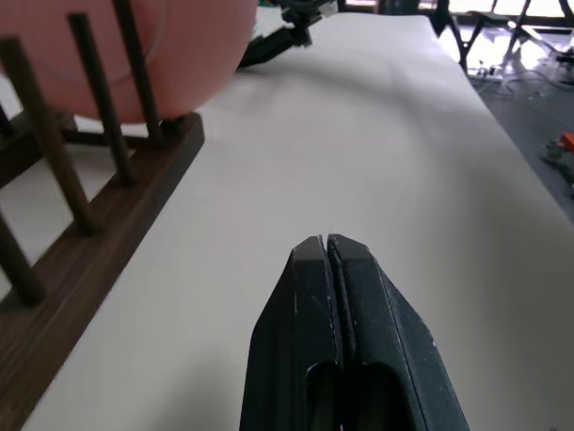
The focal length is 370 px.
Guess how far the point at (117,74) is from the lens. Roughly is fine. 204 millimetres
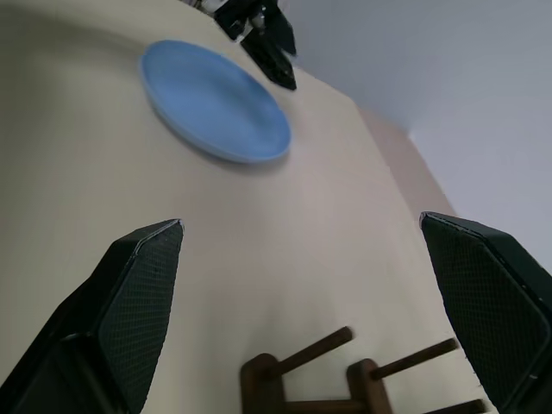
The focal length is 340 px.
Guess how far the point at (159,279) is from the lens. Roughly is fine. 82 millimetres
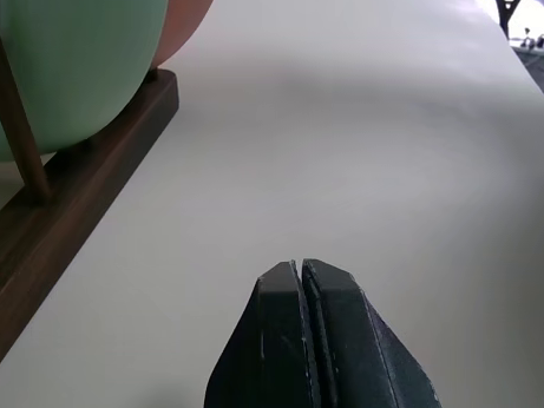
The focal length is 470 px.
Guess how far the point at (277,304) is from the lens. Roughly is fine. 75 millimetres
